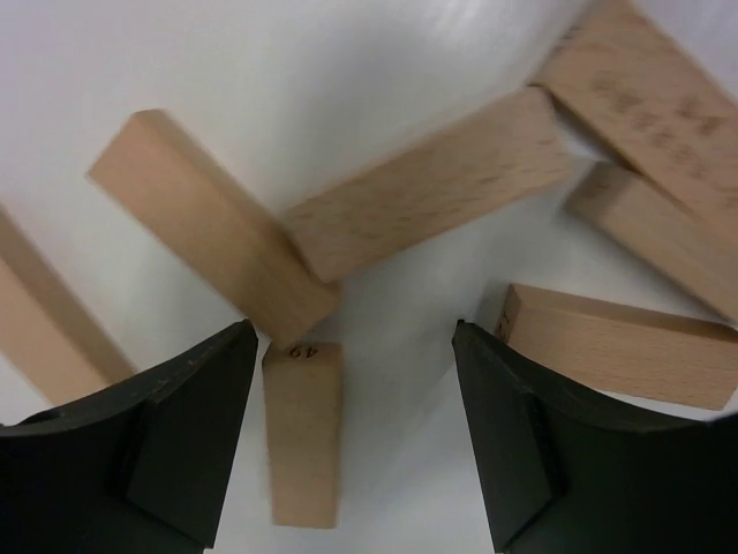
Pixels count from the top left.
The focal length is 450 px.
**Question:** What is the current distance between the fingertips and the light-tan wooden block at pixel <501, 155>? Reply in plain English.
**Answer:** The light-tan wooden block at pixel <501, 155> lies roughly 7.2 centimetres from the fingertips.

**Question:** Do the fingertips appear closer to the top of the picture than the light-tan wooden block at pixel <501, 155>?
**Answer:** No.

